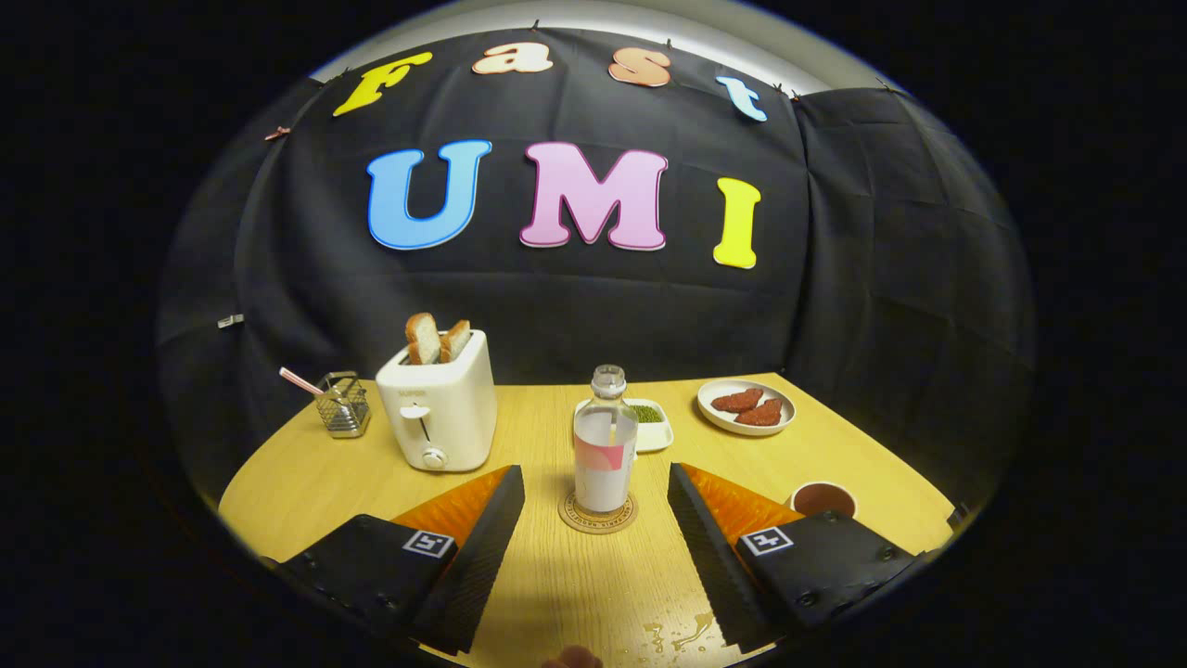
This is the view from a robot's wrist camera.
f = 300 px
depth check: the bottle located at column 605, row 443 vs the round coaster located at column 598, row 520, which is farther the round coaster
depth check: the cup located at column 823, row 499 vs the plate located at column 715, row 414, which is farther the plate
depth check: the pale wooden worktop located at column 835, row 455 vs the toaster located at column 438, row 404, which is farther the pale wooden worktop
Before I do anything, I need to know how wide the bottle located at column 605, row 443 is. 5.3 cm
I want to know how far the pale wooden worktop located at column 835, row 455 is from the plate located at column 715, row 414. 23.9 cm
